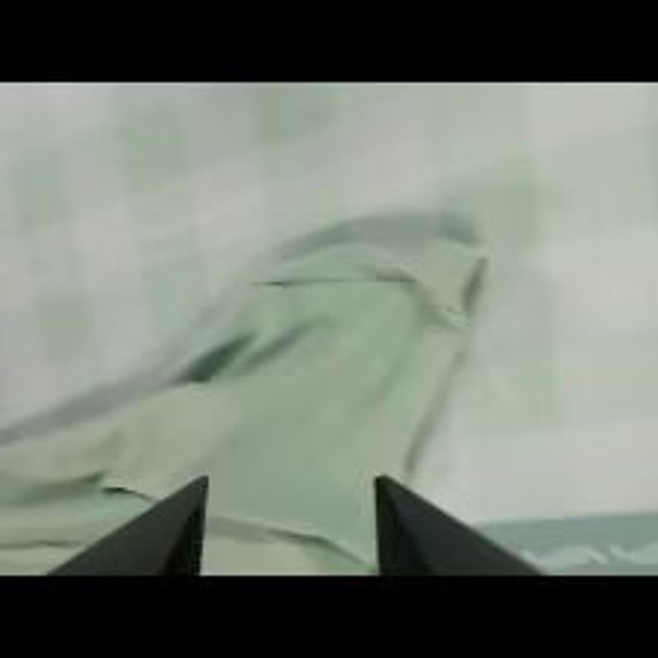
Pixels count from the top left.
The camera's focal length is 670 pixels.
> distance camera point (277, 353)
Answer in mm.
Its depth is about 337 mm.
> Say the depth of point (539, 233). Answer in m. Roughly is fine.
Its depth is about 0.28 m.
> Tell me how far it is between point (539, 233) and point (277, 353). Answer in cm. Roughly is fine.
approx 13 cm
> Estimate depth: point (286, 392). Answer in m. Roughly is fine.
0.34 m, roughly.
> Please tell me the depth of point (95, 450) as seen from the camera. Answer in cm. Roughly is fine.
Close to 39 cm.
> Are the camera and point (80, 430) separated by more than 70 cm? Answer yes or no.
No
